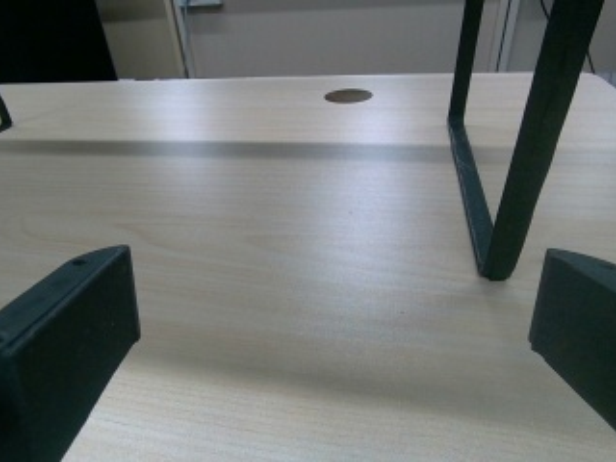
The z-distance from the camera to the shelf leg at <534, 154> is 12.4 cm.
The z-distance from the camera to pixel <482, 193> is 21.4 cm.
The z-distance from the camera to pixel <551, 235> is 18.6 cm.
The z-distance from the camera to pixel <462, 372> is 13.0 cm.
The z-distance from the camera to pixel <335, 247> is 18.7 cm.
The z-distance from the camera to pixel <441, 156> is 25.8 cm.
